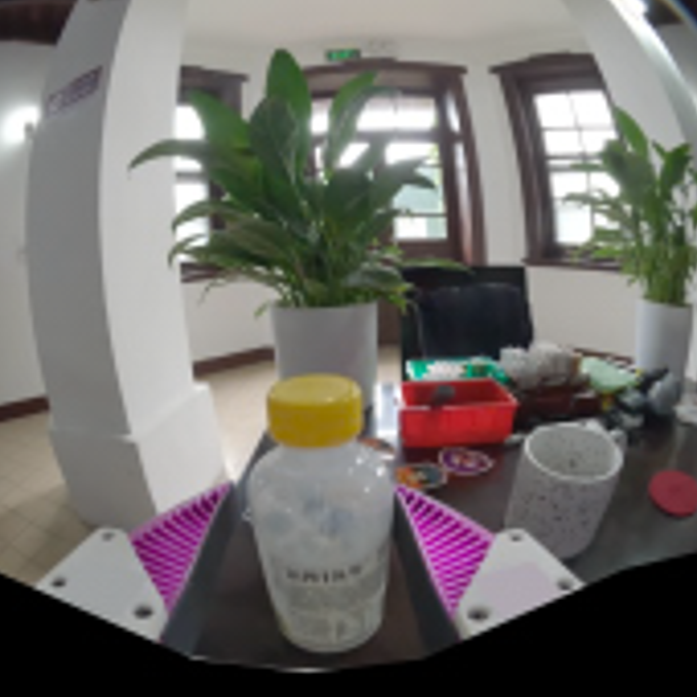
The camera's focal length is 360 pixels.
Find which of point (x=461, y=559) and point (x=243, y=79) lies farther from the camera. Point (x=243, y=79).
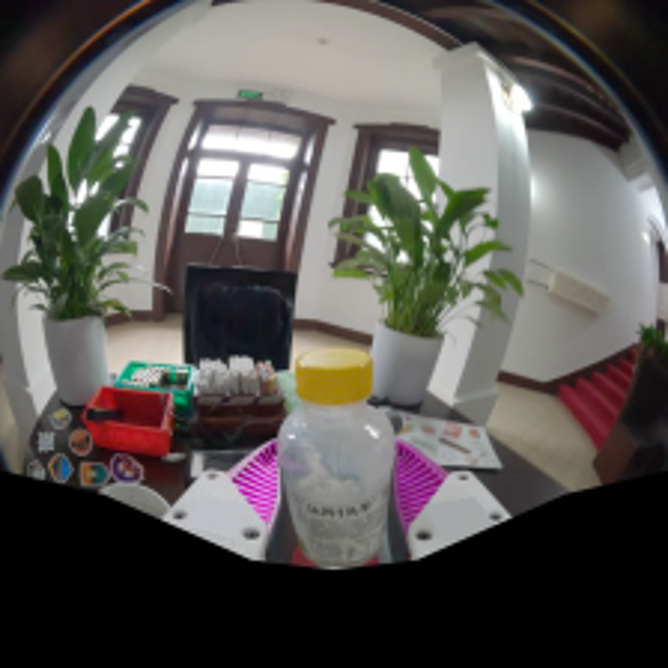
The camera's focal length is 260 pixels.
Find which of point (x=254, y=135) and point (x=520, y=401) lies farther from the camera. Point (x=254, y=135).
